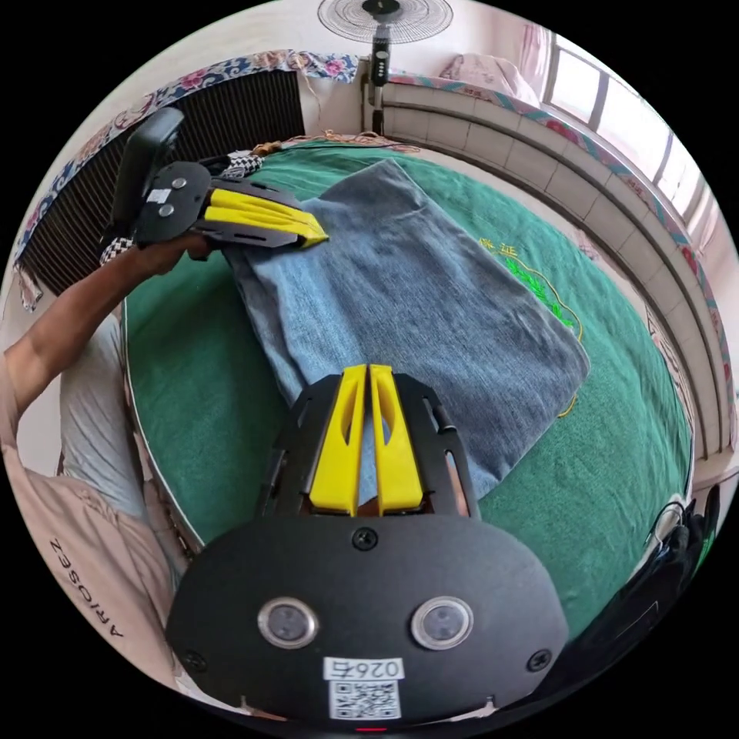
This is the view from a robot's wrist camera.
Q: Farther one, the surface at (450, 339) or the surface at (291, 464)?
A: the surface at (450, 339)
Q: The surface at (463, 220) and the surface at (291, 464): distance (centimeters)?
A: approx. 42.8 cm
Q: Which has the larger depth value, the surface at (481, 237) or the surface at (262, 372)?
A: the surface at (481, 237)
Q: The surface at (262, 372) to the surface at (481, 237), how far (centimeters)?
A: approx. 37.3 cm
Q: hey which is further back, the surface at (463, 220) or the surface at (556, 444)
A: the surface at (463, 220)
